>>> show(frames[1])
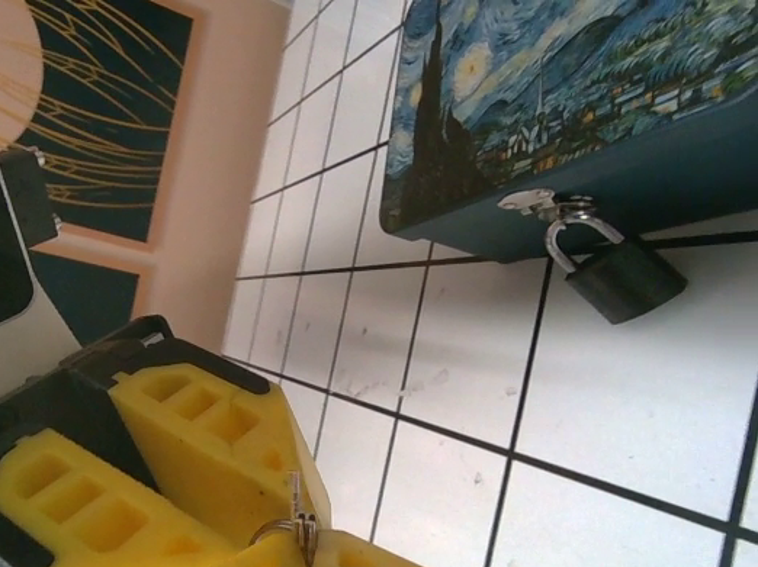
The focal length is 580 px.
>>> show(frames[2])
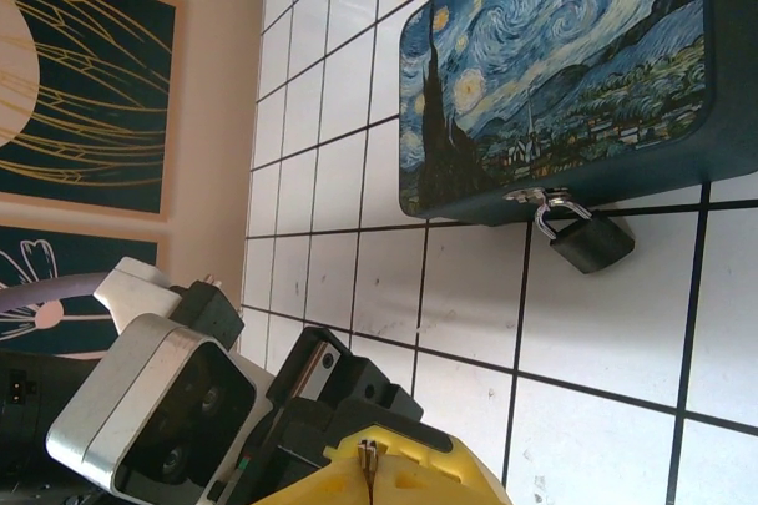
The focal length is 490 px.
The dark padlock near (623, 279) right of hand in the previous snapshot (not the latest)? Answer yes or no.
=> yes
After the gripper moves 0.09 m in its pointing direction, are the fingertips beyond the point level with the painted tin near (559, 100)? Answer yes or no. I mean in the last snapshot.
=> no
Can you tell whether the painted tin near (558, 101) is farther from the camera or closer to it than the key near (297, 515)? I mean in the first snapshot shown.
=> farther
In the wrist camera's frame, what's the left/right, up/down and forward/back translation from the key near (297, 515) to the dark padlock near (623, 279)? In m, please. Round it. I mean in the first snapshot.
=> 0.12 m right, 0.06 m up, 0.12 m forward
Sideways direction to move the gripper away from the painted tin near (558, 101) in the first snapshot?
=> left
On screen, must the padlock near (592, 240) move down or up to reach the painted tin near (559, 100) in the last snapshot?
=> up
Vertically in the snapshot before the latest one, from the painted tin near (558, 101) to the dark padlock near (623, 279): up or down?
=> down
